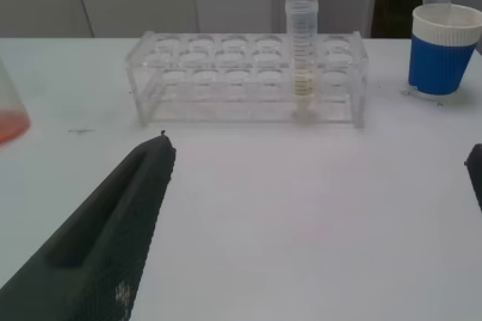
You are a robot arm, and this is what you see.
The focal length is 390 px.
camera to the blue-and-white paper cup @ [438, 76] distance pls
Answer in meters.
0.436 m.

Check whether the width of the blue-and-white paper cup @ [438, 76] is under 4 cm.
No.

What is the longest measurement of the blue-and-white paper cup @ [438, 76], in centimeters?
10.1 cm.

